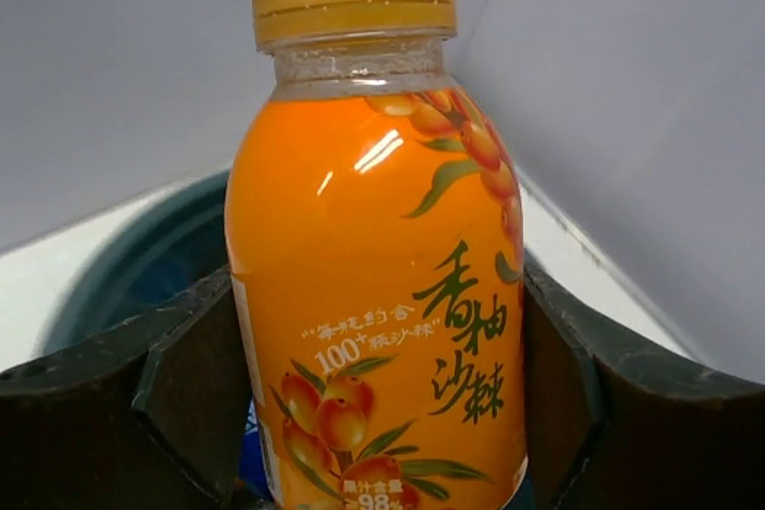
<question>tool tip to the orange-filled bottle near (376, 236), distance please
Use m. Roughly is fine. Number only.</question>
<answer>0.05</answer>
